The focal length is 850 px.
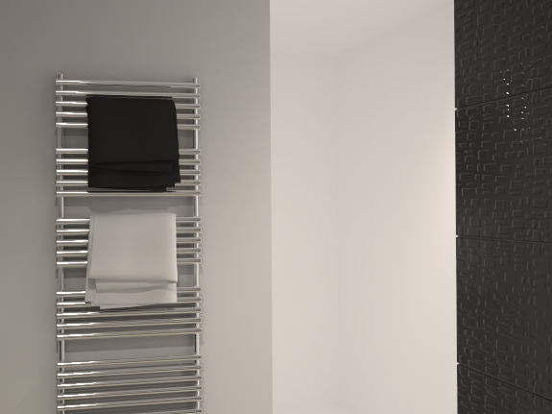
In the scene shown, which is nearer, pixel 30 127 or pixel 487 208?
pixel 487 208

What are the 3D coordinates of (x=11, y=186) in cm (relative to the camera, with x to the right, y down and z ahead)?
(-86, -7, 275)

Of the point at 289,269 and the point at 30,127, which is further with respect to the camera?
the point at 289,269

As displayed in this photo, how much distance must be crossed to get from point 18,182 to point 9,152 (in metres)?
0.10

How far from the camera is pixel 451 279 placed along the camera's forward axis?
4480 millimetres

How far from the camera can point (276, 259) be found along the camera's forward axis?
609 centimetres

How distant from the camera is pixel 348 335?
6.02 m

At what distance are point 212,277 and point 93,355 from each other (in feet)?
1.55

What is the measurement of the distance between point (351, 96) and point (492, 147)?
4.22 m

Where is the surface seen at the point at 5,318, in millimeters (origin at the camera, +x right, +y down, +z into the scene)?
(-871, 358, 2743)

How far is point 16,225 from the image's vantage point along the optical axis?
2752mm

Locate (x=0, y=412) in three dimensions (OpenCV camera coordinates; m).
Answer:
(-0.88, 0.66, 2.74)

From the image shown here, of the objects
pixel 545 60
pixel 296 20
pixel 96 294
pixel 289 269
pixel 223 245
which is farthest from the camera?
pixel 289 269

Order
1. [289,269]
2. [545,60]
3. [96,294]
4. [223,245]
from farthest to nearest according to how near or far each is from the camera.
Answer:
[289,269] → [223,245] → [96,294] → [545,60]

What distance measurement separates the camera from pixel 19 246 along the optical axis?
2754mm

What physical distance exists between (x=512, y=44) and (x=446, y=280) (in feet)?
9.88

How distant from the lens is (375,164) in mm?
5483

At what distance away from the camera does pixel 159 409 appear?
2.88m

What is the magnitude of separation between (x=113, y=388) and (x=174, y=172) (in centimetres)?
75

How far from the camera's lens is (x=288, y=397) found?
20.1 ft

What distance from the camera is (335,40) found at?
558 centimetres

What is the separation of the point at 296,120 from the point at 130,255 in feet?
11.5

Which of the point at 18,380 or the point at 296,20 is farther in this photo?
the point at 296,20
